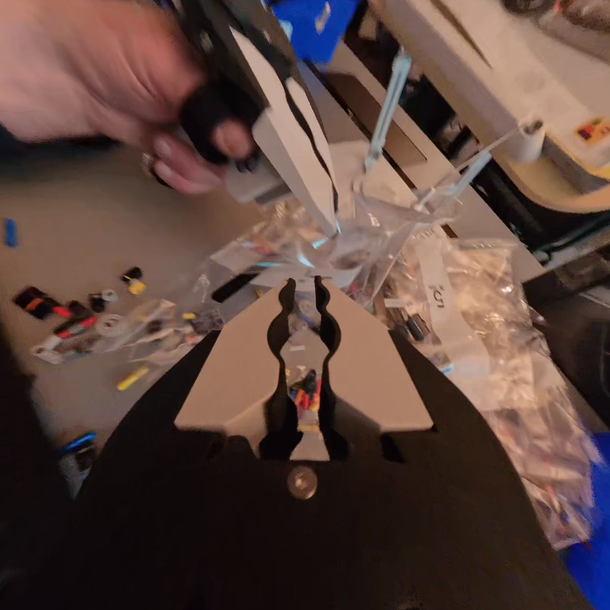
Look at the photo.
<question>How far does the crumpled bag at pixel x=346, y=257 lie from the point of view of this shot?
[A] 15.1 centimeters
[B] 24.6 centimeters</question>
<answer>[A] 15.1 centimeters</answer>
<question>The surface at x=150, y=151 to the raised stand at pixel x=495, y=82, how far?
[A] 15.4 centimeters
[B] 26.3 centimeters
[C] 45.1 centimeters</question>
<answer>[B] 26.3 centimeters</answer>
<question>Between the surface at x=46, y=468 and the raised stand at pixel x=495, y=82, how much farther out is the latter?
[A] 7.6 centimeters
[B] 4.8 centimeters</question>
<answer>[B] 4.8 centimeters</answer>
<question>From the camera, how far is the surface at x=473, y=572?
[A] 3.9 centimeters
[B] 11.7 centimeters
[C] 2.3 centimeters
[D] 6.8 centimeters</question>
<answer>[A] 3.9 centimeters</answer>
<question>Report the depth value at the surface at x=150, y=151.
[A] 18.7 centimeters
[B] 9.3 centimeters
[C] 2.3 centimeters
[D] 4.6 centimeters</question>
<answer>[A] 18.7 centimeters</answer>
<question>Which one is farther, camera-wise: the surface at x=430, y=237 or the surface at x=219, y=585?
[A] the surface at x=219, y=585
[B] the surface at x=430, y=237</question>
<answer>[B] the surface at x=430, y=237</answer>
